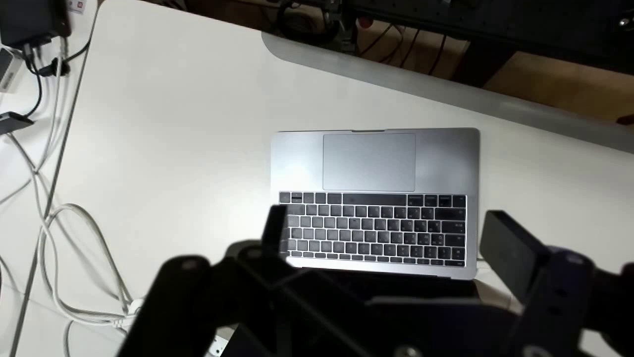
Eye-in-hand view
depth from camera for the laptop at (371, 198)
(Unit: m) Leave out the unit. 0.541
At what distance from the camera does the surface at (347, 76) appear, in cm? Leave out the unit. 55.5
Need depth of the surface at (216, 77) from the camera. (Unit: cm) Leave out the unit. 60.1
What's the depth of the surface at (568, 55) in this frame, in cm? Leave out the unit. 47.1
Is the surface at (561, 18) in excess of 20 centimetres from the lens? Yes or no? Yes.
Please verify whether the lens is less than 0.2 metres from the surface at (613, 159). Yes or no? No.
